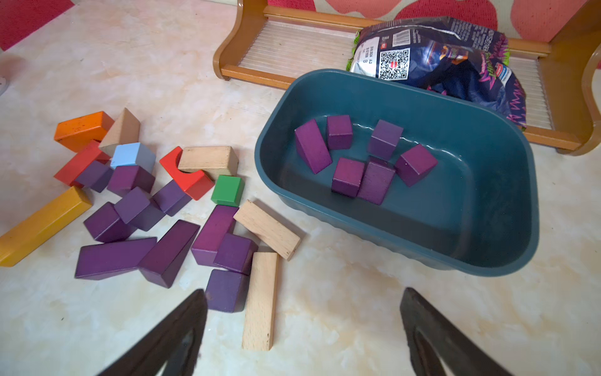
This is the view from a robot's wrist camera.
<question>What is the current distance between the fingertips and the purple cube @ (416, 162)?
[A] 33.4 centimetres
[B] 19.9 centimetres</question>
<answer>B</answer>
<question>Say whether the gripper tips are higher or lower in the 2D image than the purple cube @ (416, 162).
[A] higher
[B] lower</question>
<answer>B</answer>
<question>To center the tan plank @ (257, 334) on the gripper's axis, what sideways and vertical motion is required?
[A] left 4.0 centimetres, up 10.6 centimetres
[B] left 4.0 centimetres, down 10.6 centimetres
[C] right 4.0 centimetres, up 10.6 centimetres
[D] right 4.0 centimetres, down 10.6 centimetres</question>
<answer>B</answer>
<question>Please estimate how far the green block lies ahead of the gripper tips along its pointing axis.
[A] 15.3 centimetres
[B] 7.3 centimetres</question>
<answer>A</answer>
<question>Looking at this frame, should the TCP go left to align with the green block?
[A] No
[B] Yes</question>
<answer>B</answer>
